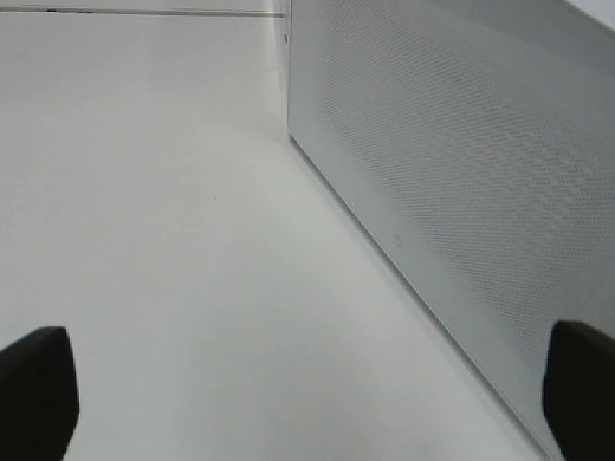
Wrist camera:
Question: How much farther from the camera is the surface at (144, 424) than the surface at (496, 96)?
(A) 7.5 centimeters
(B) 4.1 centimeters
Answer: (A) 7.5 centimeters

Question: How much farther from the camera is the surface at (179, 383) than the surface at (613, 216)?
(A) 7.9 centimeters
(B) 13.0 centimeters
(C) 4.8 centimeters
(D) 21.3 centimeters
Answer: (B) 13.0 centimeters

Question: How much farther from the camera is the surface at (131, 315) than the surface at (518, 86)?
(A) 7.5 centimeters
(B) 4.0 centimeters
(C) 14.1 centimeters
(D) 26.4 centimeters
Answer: (C) 14.1 centimeters

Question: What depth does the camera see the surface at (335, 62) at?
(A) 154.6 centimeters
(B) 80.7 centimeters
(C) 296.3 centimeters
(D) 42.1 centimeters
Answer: (D) 42.1 centimeters

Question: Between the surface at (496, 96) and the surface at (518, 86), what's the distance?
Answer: 1.6 centimeters

